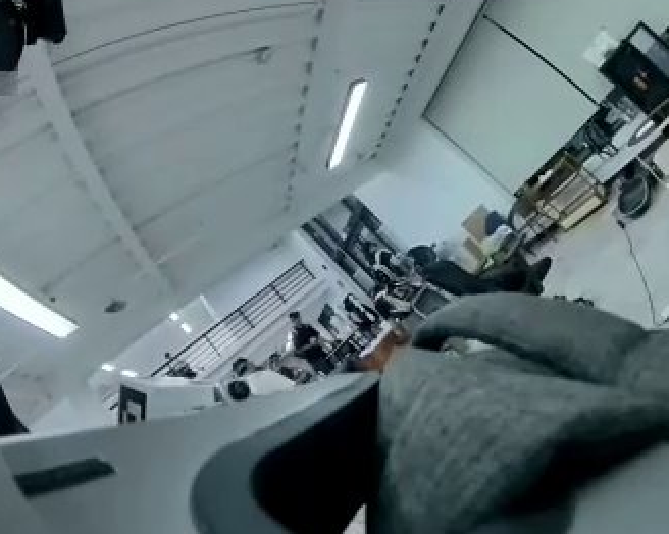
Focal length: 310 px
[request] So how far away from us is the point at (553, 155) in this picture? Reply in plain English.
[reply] By my estimate, the point at (553, 155) is 2.96 metres from the camera.
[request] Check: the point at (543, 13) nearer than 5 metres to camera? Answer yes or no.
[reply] Yes.
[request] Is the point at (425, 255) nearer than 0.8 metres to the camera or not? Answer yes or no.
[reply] No.
